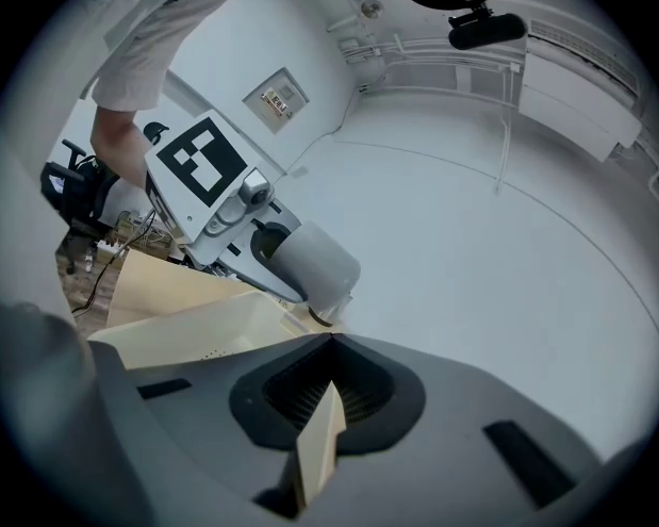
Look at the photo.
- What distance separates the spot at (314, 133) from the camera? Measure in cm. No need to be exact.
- Roughly 140 cm.
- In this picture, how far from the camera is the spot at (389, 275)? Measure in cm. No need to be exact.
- It's about 87 cm away.
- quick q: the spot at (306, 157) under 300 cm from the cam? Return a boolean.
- True
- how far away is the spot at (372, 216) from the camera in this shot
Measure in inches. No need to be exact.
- The depth is 40 in.
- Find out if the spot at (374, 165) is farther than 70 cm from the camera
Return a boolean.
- True
